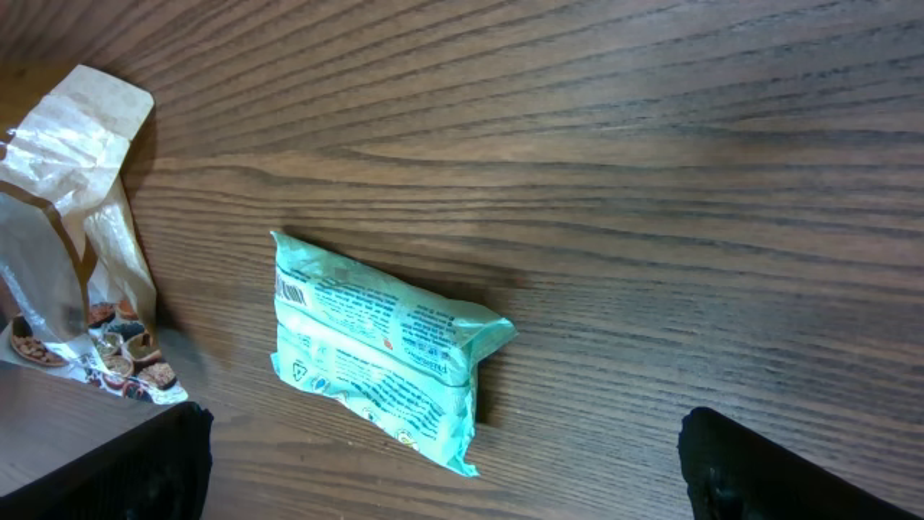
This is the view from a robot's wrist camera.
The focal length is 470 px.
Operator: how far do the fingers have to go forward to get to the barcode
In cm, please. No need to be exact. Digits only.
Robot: 12
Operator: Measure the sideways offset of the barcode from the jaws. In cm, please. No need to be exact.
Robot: left by 8
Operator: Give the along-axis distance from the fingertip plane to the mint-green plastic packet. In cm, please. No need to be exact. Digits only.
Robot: 9
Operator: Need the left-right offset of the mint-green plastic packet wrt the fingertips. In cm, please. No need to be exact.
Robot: left by 3
